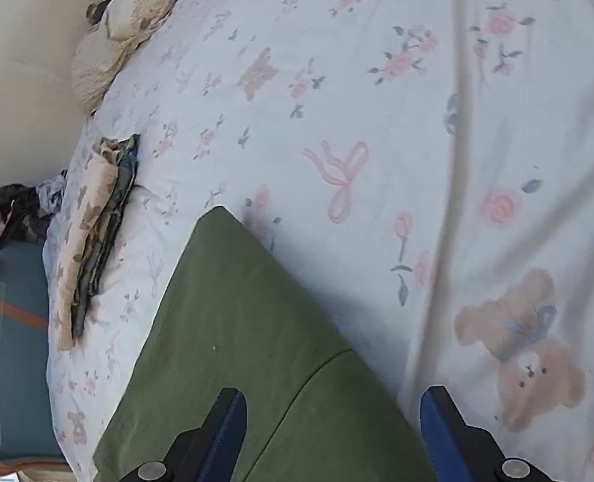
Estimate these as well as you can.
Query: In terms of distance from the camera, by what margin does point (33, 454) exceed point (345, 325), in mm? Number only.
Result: 284
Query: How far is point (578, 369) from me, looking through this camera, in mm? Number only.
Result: 113
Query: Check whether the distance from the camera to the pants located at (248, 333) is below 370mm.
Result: yes
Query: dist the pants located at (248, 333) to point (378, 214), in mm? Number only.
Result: 97
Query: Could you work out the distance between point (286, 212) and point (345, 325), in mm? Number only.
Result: 95
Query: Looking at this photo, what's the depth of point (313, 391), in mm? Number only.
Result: 166
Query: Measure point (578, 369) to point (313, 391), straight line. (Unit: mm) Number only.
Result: 116
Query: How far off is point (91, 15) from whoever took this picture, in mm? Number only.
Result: 1137
